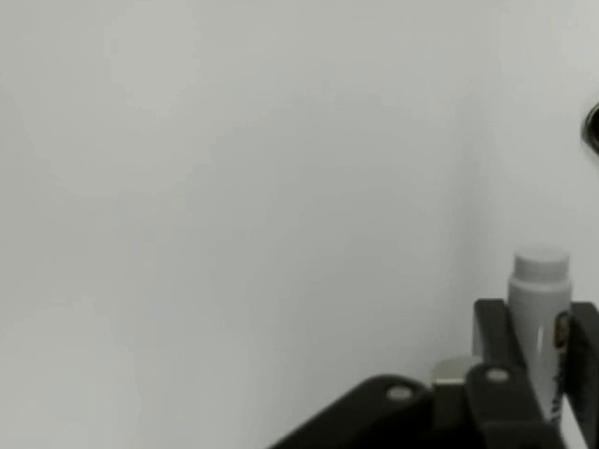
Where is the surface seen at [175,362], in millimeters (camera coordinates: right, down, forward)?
(-61, 70, 358)

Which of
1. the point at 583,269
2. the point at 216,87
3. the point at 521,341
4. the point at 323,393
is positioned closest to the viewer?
the point at 521,341

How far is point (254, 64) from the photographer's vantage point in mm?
384

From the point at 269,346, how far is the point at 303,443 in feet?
0.78

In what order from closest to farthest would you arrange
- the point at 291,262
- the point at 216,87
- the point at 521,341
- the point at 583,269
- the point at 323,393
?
the point at 521,341 < the point at 583,269 < the point at 323,393 < the point at 291,262 < the point at 216,87

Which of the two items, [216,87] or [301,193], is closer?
[301,193]

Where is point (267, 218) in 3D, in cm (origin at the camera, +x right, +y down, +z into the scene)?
(-1.5, -0.3, 35.9)

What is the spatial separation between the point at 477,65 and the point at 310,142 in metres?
0.09

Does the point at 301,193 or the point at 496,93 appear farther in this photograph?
the point at 301,193

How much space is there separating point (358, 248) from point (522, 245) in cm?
7.9

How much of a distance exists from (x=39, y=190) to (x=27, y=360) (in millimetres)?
94

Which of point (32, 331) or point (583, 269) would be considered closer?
point (583, 269)

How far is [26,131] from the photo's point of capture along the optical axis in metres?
0.43

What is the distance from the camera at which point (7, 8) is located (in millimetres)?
455

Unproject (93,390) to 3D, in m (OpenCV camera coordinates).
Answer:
(-0.104, 0.086, 0.371)

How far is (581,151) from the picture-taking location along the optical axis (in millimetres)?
308

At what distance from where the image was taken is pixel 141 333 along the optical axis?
0.37 meters

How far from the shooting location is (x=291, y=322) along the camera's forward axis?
0.34 meters

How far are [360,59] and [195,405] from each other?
194mm

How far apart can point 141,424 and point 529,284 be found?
25.8cm

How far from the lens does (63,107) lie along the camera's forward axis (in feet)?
1.39

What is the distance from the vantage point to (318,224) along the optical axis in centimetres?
34.8

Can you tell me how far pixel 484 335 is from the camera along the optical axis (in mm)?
147
